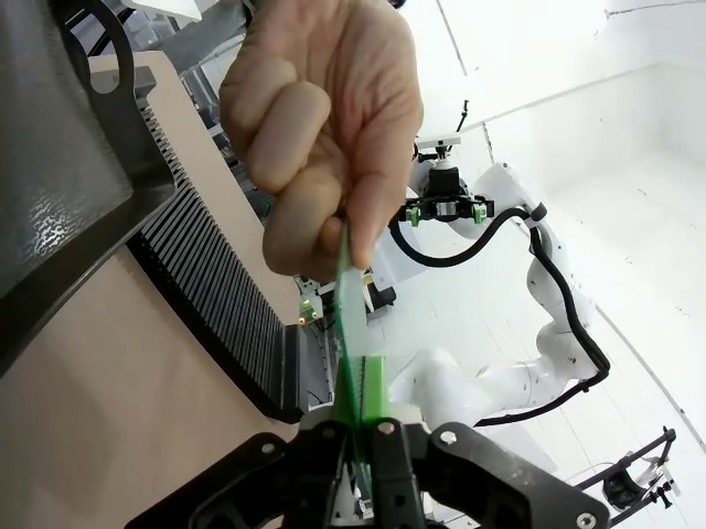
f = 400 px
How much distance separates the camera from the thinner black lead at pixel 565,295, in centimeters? Looks like 72.0 cm.
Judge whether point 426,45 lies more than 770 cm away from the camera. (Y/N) N.
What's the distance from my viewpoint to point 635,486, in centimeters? It's 83.7 cm away.
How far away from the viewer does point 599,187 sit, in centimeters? I'd say 434.7 cm.
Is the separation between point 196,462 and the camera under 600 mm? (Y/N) Y.
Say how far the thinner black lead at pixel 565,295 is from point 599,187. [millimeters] Close to 4665 mm.
